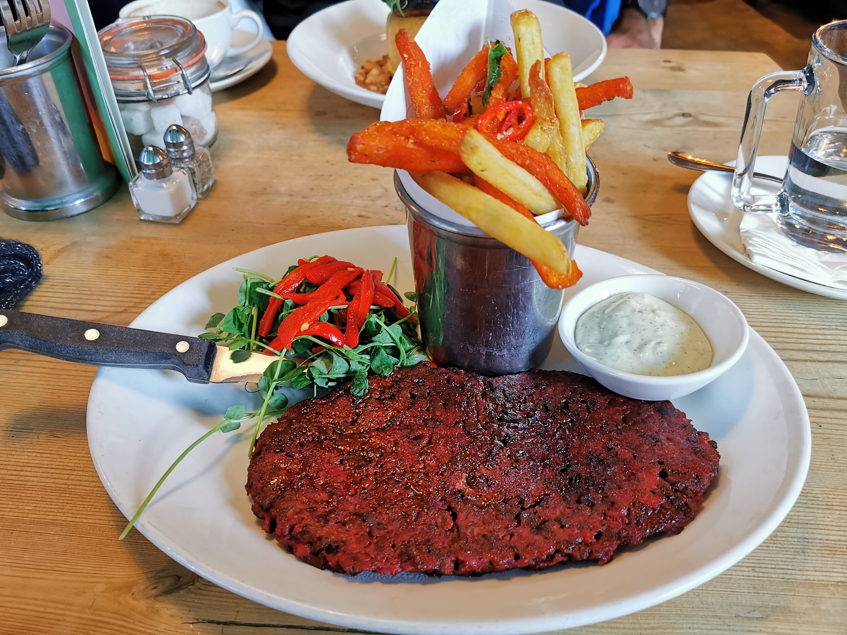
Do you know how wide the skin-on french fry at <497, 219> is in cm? 1.5
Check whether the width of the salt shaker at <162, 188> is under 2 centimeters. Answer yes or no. no
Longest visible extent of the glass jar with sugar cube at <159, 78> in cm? 9.6
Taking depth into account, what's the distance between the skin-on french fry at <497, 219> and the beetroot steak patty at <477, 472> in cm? 11.1
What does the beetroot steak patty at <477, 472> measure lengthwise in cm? 20.8
